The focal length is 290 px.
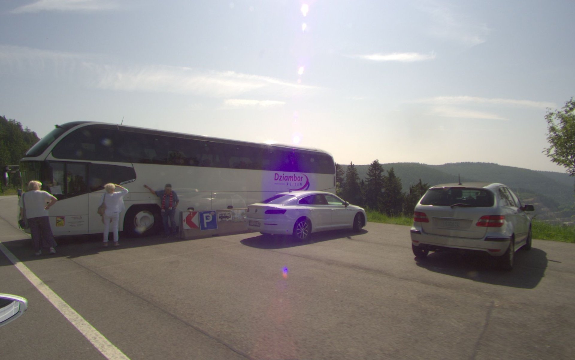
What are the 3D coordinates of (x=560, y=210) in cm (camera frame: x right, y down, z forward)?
(887, 78, 958)

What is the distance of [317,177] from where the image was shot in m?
14.9

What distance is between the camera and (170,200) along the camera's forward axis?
940cm

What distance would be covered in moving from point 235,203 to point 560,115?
39.7 ft

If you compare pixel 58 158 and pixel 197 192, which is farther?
pixel 197 192

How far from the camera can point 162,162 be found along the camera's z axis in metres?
9.57

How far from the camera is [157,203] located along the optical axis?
374 inches

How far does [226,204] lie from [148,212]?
2814 millimetres

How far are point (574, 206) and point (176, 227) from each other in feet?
43.8

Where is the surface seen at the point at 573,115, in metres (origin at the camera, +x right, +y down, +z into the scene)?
(9.24, -2.16, 9.49)

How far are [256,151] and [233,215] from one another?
3.33 m

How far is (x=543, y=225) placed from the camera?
31.5 feet

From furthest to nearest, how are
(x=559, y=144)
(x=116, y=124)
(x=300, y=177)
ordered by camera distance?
(x=300, y=177) → (x=559, y=144) → (x=116, y=124)

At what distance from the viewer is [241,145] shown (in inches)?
466

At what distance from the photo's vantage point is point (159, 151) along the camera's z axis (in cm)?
1188

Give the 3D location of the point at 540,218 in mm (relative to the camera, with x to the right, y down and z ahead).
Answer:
(8377, 1040, 9755)

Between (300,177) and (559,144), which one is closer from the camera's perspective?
(559,144)

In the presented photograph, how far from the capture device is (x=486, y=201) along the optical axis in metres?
5.72

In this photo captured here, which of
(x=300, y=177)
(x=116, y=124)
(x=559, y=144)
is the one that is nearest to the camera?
(x=116, y=124)

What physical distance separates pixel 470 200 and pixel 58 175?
9.93 meters

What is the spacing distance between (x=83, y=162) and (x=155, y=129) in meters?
2.31

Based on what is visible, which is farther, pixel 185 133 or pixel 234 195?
pixel 234 195

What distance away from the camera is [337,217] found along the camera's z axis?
952 centimetres
